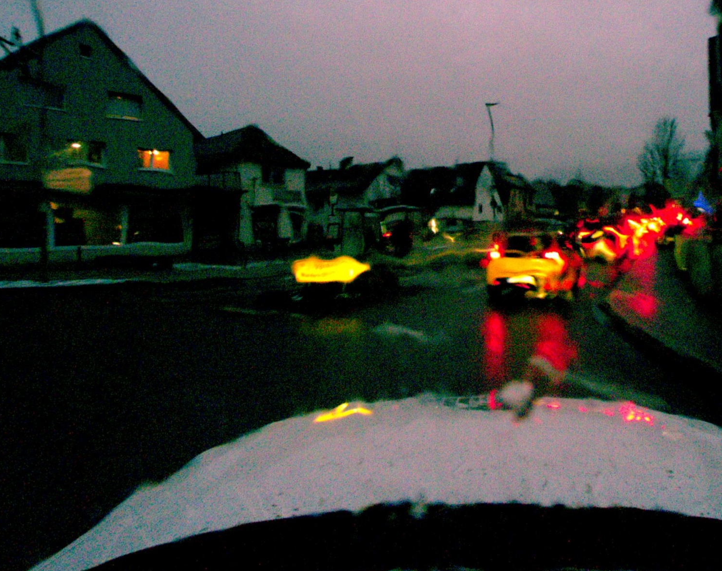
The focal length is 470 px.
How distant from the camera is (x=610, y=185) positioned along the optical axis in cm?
6034

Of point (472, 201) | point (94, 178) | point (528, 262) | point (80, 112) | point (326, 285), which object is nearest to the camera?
point (528, 262)

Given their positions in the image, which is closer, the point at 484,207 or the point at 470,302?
the point at 470,302

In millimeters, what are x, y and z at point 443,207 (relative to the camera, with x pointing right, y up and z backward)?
(10589, 9541, -58482)

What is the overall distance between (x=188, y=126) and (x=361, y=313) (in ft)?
84.7

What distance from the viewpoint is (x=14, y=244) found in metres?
26.7

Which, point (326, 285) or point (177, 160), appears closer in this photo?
point (326, 285)

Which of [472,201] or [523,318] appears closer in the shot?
[523,318]

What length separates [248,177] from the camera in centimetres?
3411

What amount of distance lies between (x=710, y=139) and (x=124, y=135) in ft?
103

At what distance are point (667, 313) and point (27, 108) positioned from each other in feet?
97.0

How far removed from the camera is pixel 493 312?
8108mm

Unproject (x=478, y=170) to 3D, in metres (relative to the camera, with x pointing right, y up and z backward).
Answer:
(15.07, 14.39, -57.84)

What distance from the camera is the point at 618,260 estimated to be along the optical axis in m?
18.7

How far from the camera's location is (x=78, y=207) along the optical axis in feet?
51.6

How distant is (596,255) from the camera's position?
62.5 feet

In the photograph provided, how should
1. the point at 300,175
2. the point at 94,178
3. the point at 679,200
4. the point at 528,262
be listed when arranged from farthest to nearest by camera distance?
the point at 300,175
the point at 679,200
the point at 94,178
the point at 528,262

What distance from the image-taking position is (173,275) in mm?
17190

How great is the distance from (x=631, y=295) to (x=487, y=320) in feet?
10.1

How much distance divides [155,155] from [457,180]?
3799cm

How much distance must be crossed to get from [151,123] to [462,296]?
82.9 feet

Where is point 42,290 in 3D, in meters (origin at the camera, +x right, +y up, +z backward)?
(-7.88, 0.02, -14.58)

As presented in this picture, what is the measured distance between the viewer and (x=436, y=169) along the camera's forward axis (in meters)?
63.0
